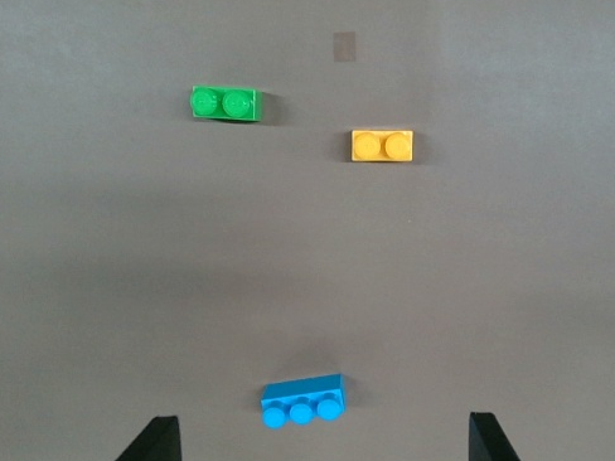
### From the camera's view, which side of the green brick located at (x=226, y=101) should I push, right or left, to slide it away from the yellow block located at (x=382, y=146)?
right

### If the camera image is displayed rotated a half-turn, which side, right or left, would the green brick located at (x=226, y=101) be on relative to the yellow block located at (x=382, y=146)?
right

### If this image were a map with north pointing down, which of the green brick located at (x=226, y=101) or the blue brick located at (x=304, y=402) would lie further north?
the blue brick

